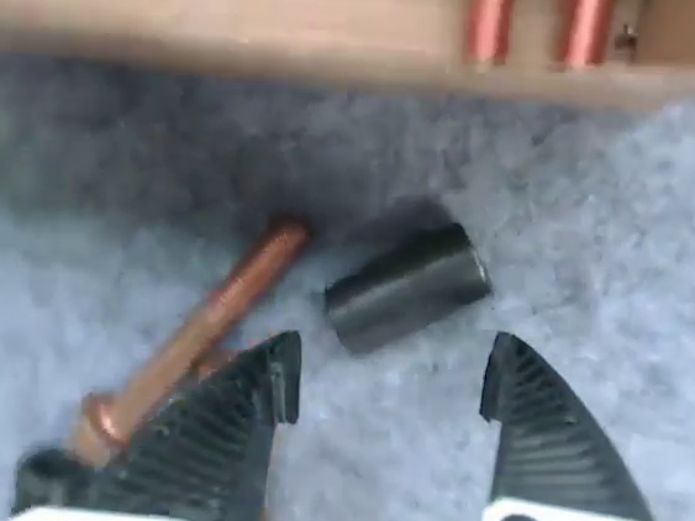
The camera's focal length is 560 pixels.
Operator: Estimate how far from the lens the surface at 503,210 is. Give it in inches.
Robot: 5.0 inches
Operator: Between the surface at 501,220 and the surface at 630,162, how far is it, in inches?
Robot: 1.2 inches
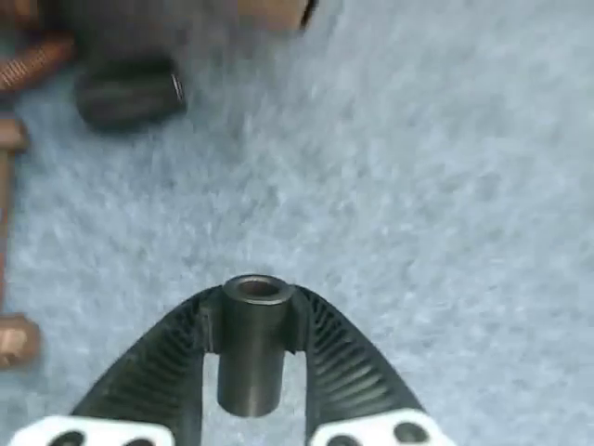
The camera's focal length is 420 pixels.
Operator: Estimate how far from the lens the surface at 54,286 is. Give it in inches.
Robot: 6.2 inches
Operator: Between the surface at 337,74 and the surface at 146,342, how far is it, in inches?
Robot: 4.5 inches
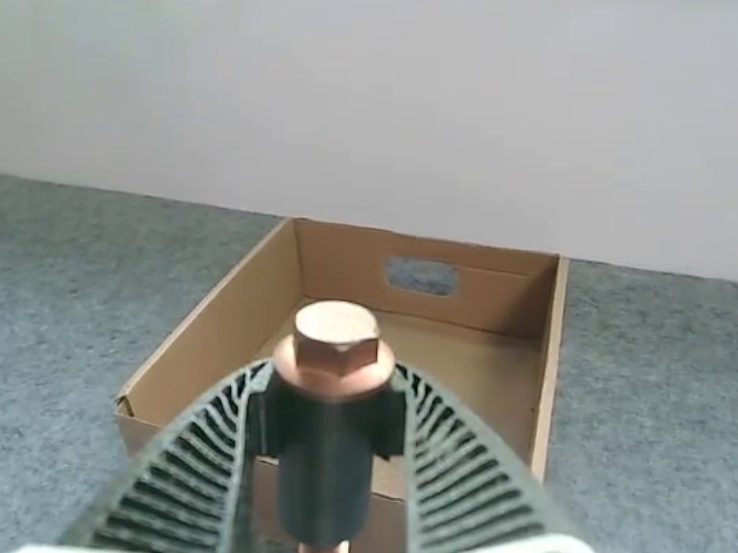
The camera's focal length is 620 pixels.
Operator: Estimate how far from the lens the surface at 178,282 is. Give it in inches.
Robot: 19.2 inches
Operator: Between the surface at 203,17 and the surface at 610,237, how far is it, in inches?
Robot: 14.2 inches
